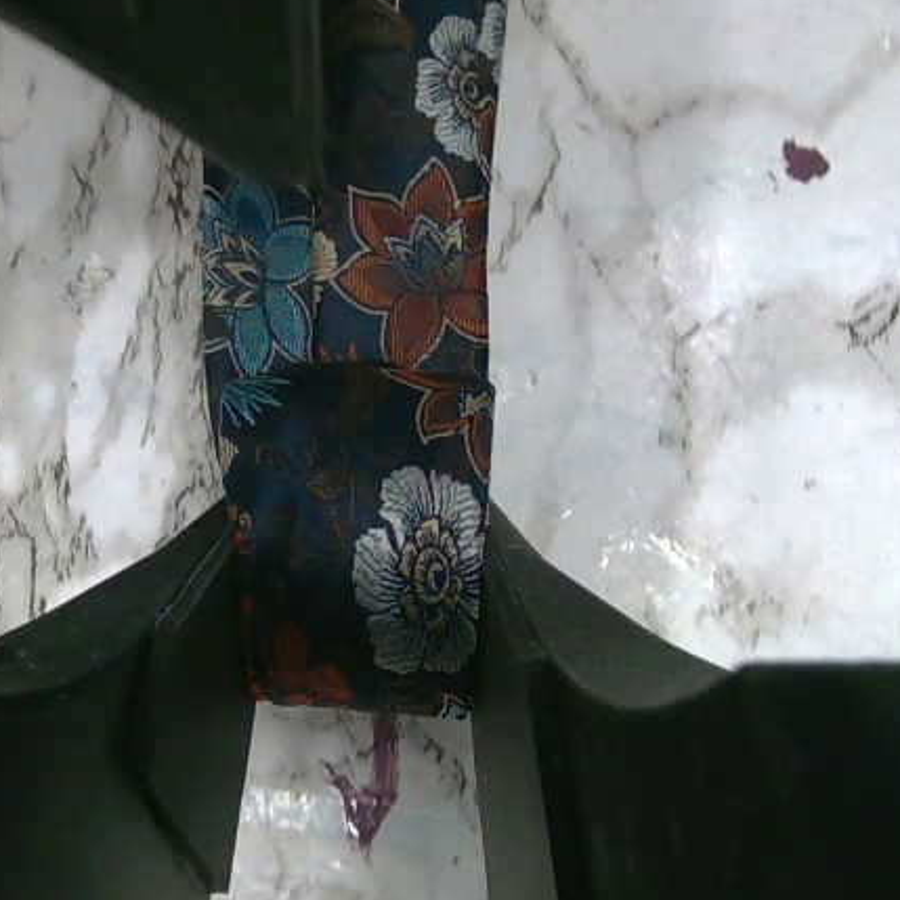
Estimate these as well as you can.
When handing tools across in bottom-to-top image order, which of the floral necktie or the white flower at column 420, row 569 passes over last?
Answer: the floral necktie
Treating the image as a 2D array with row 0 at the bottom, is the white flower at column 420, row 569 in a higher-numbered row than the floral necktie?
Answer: no
